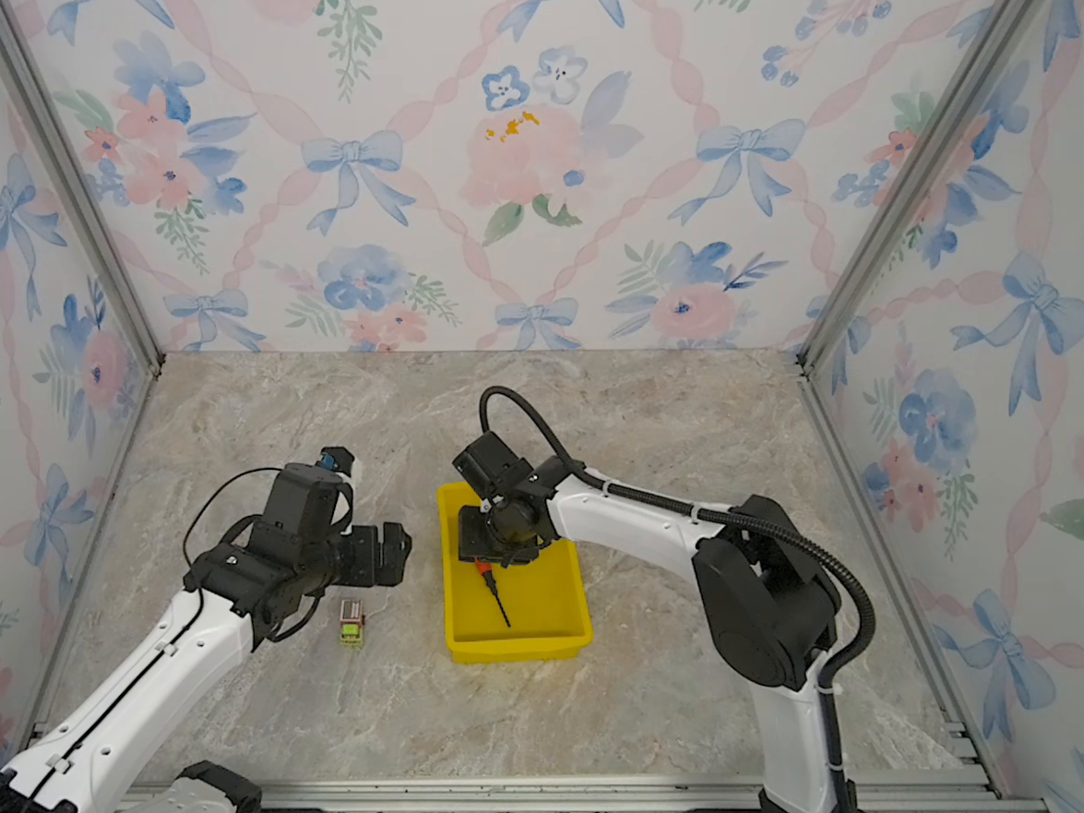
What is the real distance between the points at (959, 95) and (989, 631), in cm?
67.4
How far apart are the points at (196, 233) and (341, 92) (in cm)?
32.9
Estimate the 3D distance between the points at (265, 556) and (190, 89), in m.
0.65
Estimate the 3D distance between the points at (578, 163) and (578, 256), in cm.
15.9
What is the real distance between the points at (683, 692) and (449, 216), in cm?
74.0
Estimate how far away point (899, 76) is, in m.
0.88
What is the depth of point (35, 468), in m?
0.92
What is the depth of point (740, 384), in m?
1.19
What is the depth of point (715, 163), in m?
0.98
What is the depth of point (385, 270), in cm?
112.5
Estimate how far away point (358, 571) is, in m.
0.73
